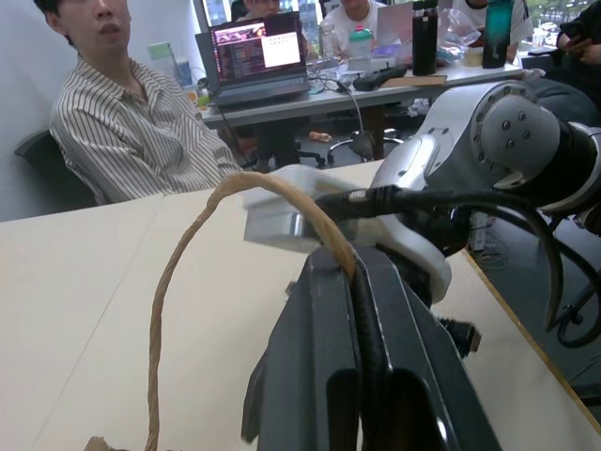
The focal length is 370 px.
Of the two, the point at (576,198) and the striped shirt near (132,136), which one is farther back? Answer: striped shirt near (132,136)
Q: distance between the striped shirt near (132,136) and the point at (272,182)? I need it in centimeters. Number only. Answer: 91.5
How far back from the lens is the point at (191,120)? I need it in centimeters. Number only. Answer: 105.2
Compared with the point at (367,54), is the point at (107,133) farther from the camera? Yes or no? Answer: no
